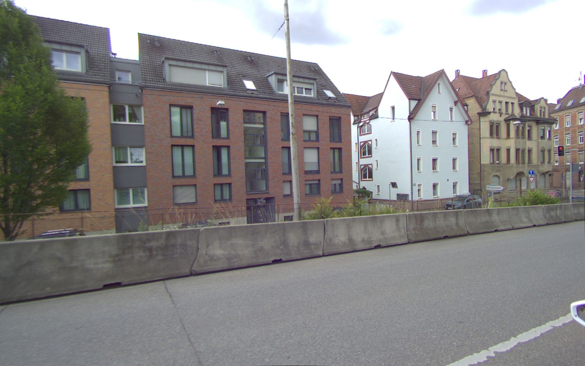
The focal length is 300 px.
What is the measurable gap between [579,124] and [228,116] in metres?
68.1

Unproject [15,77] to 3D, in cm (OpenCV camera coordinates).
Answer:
(-684, -255, 735)

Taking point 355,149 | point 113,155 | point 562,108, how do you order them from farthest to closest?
point 562,108, point 355,149, point 113,155

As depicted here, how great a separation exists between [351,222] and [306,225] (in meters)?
1.40

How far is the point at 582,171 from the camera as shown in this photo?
183 ft

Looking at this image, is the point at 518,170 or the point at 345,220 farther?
the point at 518,170

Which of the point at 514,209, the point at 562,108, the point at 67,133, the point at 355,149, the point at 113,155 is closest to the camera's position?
the point at 67,133

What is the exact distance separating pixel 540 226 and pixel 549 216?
3.25 metres

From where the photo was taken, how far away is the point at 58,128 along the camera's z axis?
7985 mm

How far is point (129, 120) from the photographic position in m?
20.6

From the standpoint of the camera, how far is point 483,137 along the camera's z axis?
3858 cm

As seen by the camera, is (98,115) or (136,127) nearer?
(98,115)

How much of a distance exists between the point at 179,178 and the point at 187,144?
8.27 ft

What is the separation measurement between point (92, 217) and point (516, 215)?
22933 millimetres

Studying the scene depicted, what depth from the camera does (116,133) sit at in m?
20.2

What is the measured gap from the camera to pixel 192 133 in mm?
21994

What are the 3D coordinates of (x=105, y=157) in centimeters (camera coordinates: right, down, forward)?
(-1217, -171, 1928)

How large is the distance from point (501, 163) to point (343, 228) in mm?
42507

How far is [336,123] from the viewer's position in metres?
28.2

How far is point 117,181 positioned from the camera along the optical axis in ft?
66.5

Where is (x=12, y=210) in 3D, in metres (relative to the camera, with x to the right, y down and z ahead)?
(-7.33, 0.64, 7.79)

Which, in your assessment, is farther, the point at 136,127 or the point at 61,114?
the point at 136,127

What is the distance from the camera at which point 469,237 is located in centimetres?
880
